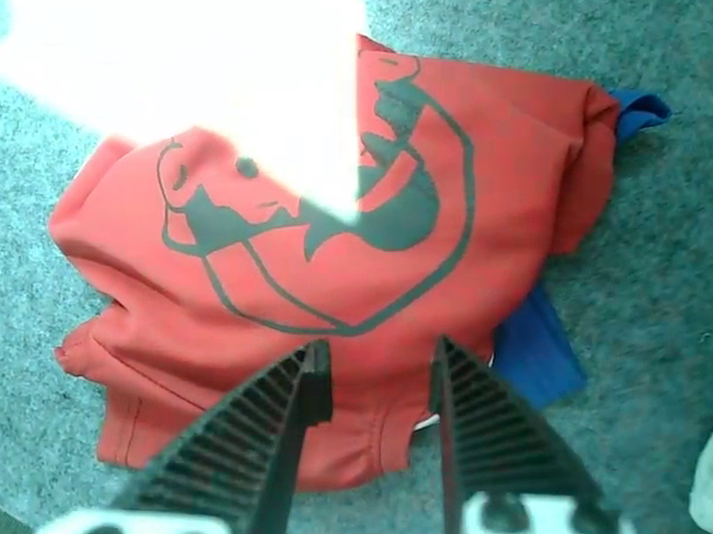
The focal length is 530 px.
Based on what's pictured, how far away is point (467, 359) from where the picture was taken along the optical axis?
0.376 ft

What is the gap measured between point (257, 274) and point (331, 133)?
0.216 ft

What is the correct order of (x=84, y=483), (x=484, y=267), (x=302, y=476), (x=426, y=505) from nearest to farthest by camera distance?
(x=484, y=267)
(x=302, y=476)
(x=426, y=505)
(x=84, y=483)

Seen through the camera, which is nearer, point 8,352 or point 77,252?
point 77,252

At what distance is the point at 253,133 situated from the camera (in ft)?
0.718

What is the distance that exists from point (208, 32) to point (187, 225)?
4.53 inches

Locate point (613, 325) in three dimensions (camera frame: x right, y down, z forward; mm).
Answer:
(118, 27, 243)

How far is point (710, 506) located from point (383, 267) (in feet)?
0.571

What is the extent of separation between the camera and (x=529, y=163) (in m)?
0.203

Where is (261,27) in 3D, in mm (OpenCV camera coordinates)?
(-47, -120, 266)

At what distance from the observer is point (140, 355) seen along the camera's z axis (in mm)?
226

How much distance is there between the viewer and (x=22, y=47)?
0.945 ft

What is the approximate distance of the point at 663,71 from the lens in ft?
0.776

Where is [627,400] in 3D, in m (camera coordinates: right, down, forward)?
(0.125, 0.061, 0.243)

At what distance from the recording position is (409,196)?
0.692ft

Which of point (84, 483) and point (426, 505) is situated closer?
point (426, 505)

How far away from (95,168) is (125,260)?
61mm

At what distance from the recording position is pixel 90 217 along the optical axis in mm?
234

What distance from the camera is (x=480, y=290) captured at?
0.203 meters

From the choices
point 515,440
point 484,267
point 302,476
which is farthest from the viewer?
point 302,476

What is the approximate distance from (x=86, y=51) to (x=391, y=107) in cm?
17.8

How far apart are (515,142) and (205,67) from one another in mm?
163

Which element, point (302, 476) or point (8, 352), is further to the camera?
point (8, 352)
